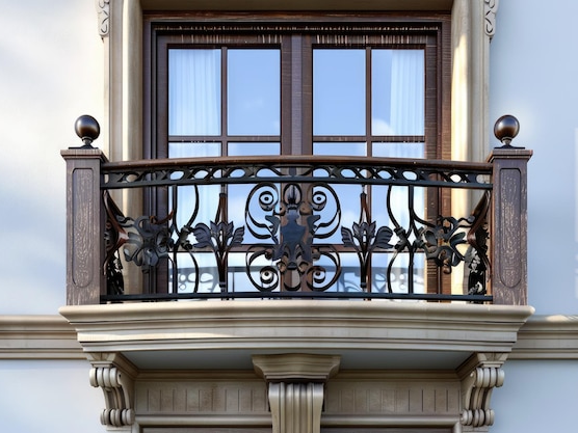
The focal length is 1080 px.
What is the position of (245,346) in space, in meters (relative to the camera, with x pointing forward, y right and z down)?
(6.37, -0.25, 0.77)

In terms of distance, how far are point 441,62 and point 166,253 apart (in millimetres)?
2551

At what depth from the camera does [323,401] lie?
698 cm

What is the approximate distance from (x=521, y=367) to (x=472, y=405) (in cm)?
47

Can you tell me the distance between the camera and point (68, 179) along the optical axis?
667cm

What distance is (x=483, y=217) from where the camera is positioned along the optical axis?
22.2ft

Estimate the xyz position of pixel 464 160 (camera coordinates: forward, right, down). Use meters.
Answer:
(7.27, 1.18, -0.38)

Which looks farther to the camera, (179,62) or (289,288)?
(179,62)

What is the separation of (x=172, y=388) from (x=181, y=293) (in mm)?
828

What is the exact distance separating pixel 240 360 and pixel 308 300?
2.49 ft

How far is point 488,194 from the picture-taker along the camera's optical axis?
676 cm

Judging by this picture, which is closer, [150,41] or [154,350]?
[154,350]

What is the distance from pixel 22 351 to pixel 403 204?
280 centimetres

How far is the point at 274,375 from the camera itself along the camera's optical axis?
21.8ft

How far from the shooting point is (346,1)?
7.76 meters

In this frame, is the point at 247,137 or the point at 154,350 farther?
the point at 247,137

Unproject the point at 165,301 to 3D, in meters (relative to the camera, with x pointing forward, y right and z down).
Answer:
(6.89, -0.79, 0.54)

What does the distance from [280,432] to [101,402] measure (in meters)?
1.24

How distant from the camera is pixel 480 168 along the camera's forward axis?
674 centimetres

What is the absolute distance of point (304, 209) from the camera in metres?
6.68

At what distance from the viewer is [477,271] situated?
22.5 ft
